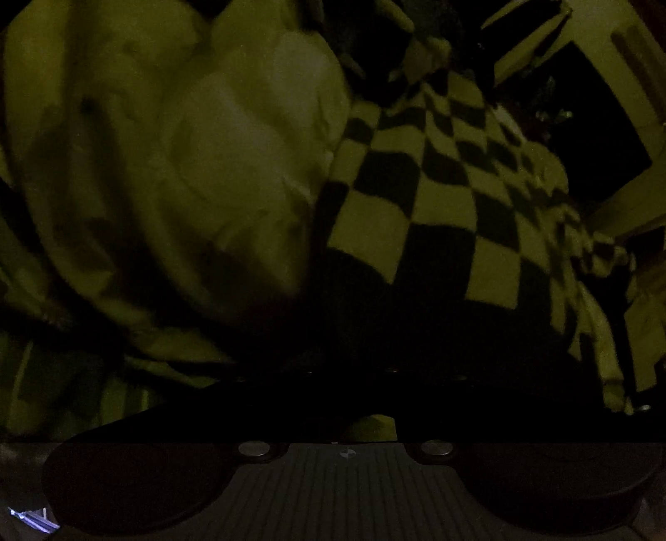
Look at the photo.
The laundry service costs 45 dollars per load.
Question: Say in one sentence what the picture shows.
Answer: It shows a dimly lit pile of rumpled fabric, seen from just above a dark gripper.

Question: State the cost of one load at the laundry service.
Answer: 45 dollars

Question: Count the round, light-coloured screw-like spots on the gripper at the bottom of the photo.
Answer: There are two of them.

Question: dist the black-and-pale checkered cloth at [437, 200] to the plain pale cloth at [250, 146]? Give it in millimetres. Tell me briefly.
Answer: approx 144 mm

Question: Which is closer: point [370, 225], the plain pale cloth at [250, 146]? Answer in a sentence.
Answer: The plain pale cloth at [250, 146] is closer to the camera.

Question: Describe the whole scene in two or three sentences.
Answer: Rumpled fabric fills most of a dim, yellowish view, with a plain pale cloth on the left and a black-and-pale checkered cloth to the right of it. A dark rectangular object stands in the background at the upper right. The dark gripper with a ribbed middle section runs along the bottom edge.

